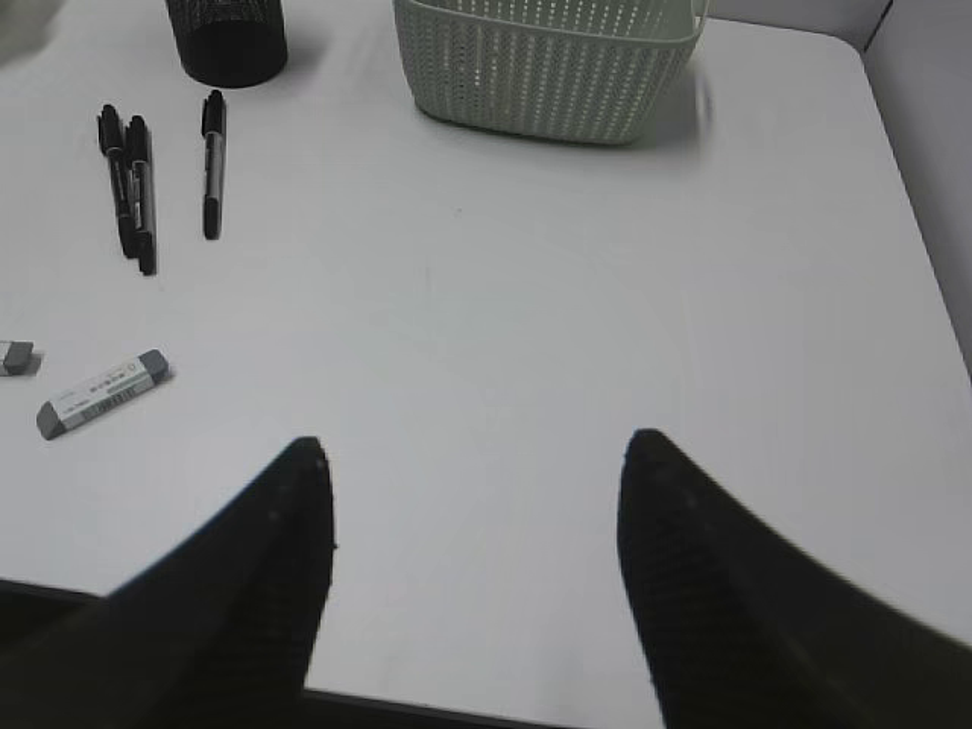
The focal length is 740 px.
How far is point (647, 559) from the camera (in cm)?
10.6
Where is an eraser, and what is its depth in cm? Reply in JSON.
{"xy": [137, 375], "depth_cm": 36.9}
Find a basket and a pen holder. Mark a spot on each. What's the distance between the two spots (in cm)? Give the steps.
Basket: at (555, 69), depth ≈ 46.6 cm
Pen holder: at (231, 41), depth ≈ 50.8 cm
Offset across the image ≈ 21.7 cm
Depth offset = 50.8 - 46.6 = 4.2 cm
Distance = √(offset across the image² + depth offset²) = √(21.7² + 4.2²) = 22.1 cm
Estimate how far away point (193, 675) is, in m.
0.06
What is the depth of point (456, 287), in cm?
43.2
